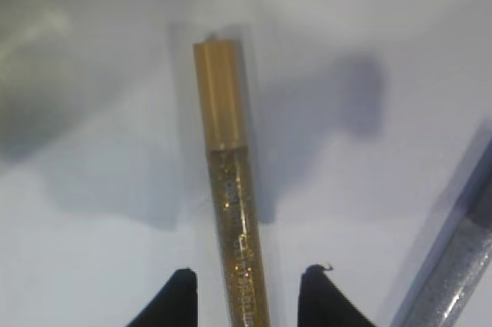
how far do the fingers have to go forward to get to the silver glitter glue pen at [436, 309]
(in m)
0.037 metres

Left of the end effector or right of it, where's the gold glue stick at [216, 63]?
left

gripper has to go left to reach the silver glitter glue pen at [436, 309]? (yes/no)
no

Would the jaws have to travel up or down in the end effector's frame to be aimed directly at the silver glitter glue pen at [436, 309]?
down

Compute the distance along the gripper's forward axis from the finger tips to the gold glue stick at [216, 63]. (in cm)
4.1 centimetres

